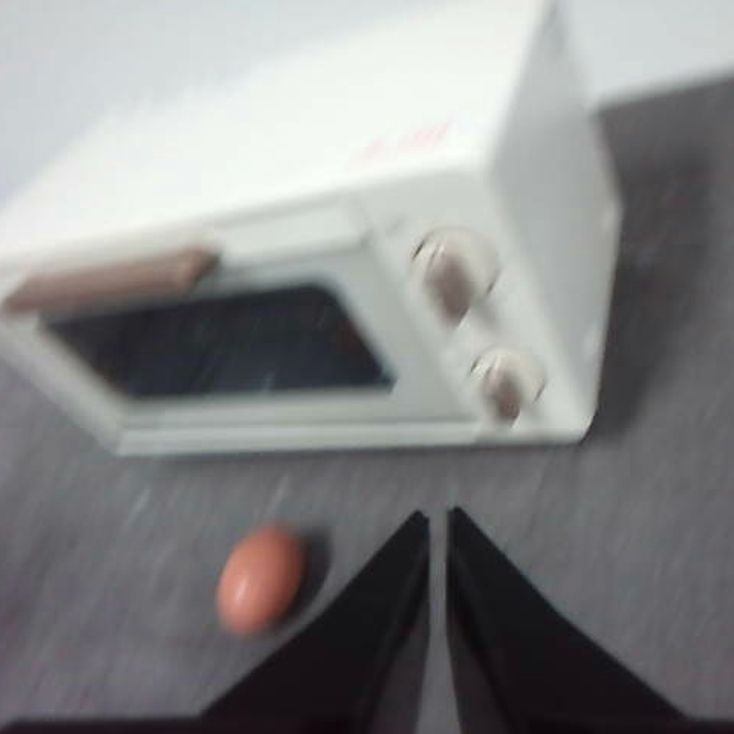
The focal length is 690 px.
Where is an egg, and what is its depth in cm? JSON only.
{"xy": [263, 569], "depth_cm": 37.9}
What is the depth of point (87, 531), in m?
0.503
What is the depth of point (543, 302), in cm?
30.5
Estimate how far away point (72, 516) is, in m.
0.522
